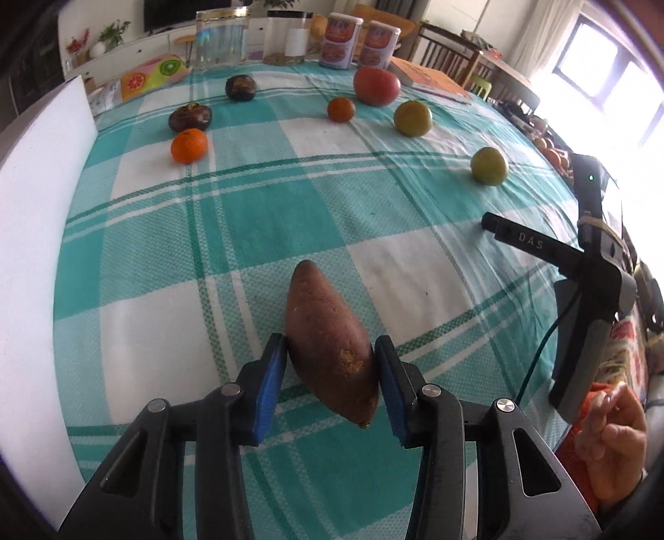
Camera distance of the spot at <497, 358>? 15.6 centimetres
Say the depth of the checked cloth near <249, 216>. 17.3 centimetres
Estimate the camera's range to the sweet potato near <330, 345>. 10.0 centimetres
I need the depth offset of the spot at <457, 167> relative to the spot at <352, 483>, please. 16.3 centimetres
Which of the spot at <510, 162> and the spot at <313, 382> is the camera farther from? the spot at <510, 162>
